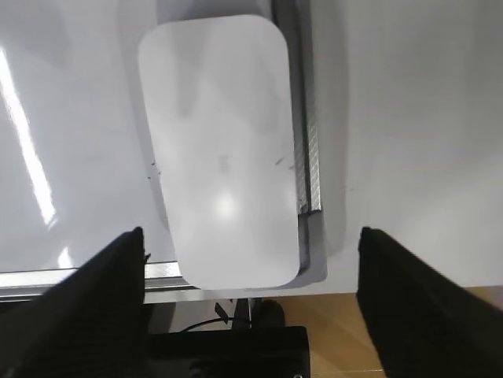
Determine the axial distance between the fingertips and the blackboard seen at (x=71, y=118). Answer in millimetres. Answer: It's 96 mm.
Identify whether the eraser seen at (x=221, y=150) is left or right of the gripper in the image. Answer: Left, that's it.
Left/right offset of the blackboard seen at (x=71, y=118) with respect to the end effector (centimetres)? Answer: Maybe 8.9 cm left.
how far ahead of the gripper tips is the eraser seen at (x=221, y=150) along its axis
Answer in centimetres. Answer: Approximately 5.8 cm.
